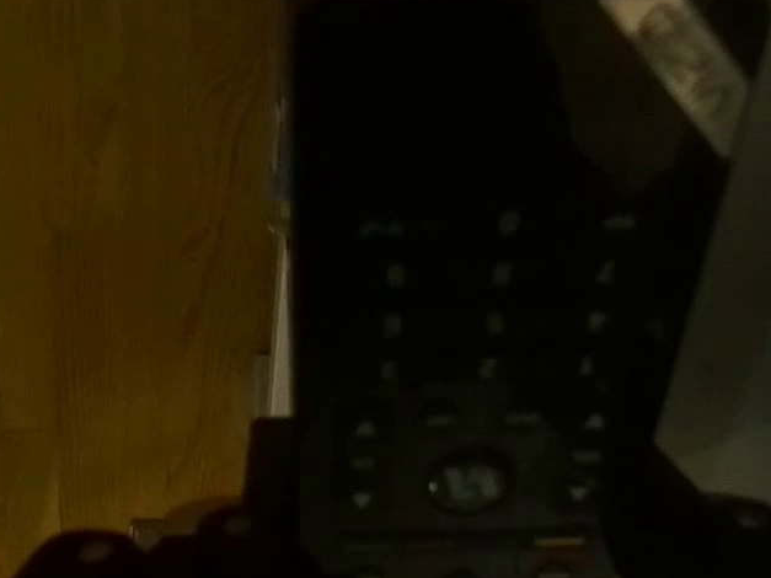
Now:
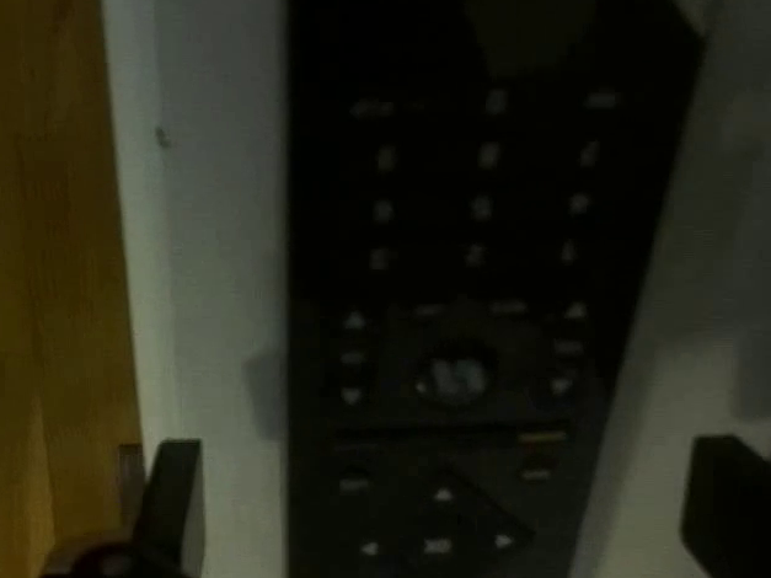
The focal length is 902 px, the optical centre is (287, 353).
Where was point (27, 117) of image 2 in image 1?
[68, 213]
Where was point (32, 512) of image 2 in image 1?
out of view
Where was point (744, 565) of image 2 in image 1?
on the gripper
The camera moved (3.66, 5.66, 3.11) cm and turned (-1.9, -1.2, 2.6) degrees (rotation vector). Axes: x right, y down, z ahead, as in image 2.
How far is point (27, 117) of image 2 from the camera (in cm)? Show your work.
In image 1: (68, 213)
Lens distortion: small
Corrected for the turn = (68, 213) rotated by (1.9, 1.2, -2.6) degrees = (80, 193)
Disparity in y = 193 - 117 = 76 px
Pixels from centre = 193 - 353 = -160 px
Depth = (focal length * move down - pixels from centre * move ahead) / disparity = (902 * 5.66 - (-160) * 3.11) / 76 = (5105.32 - (-497.6)) / 76 = 5602.92 / 76 = 73.7 cm
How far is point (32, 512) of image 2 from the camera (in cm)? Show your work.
In image 1: out of view, so can't triangulate
Estimated depth ~ 98.5 cm
